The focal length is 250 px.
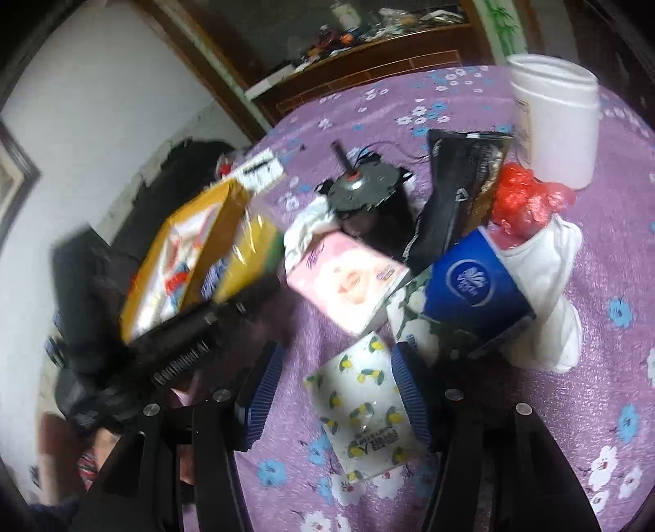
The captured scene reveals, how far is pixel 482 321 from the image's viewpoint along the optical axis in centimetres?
9.7

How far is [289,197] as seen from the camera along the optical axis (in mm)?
324

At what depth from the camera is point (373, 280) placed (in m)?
0.157

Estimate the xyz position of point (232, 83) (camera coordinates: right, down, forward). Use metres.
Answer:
(-0.662, -1.295, 1.160)

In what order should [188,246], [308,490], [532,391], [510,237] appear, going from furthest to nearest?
1. [188,246]
2. [510,237]
3. [308,490]
4. [532,391]

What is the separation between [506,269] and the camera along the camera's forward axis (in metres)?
0.093

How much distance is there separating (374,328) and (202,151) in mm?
1522

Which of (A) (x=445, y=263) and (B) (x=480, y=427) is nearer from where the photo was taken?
(B) (x=480, y=427)

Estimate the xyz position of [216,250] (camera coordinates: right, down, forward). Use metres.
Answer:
(-0.148, -0.040, 0.294)

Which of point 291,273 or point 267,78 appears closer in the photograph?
point 291,273

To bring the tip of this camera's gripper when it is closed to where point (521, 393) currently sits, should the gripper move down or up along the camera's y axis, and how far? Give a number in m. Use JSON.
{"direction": "down", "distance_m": 0.026}

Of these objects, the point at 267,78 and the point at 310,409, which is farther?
the point at 267,78

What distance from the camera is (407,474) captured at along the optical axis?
0.106 m

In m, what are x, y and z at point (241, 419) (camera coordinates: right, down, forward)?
(-0.029, 0.044, 0.068)

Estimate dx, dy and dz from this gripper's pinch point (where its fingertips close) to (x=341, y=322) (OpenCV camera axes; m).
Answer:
(0.004, -0.012, 0.025)

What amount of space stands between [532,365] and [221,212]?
357 mm

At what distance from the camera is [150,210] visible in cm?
102.0

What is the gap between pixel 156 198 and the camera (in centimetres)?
103.7

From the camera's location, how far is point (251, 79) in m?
1.056

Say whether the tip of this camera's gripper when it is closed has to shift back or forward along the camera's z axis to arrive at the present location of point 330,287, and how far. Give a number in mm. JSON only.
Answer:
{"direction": "forward", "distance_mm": 39}

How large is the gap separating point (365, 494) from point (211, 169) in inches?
60.19

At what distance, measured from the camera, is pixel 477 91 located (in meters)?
0.279

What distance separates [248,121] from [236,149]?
23.6cm

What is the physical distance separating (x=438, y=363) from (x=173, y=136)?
1.831 metres

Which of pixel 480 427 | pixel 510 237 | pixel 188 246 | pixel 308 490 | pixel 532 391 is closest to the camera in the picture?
pixel 480 427

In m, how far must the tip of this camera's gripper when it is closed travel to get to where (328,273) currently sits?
0.062

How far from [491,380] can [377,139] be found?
0.318 meters
